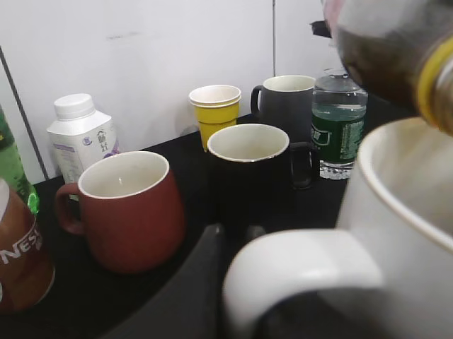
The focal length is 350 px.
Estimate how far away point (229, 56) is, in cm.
56.0
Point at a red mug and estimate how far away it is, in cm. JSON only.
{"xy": [130, 207], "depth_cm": 27.2}
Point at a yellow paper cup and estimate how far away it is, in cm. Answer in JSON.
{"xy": [215, 110], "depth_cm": 46.1}
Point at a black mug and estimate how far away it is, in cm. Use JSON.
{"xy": [252, 162], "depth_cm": 30.5}
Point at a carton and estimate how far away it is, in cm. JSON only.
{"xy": [78, 135], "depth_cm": 36.1}
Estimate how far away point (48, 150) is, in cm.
44.6
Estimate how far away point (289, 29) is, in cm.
61.4
